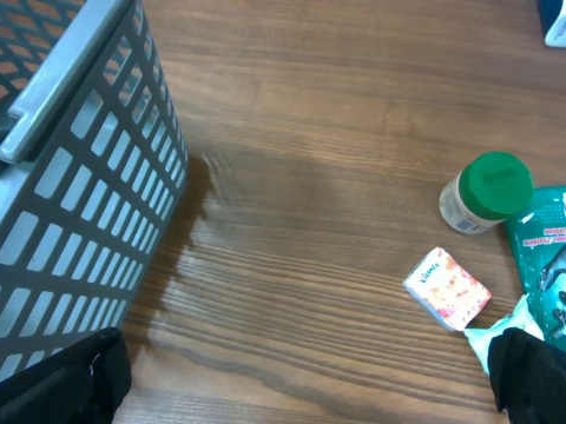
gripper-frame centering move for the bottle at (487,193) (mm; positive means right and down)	166, 73
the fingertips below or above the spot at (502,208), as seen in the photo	below
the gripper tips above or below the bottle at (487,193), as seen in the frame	below
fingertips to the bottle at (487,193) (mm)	323
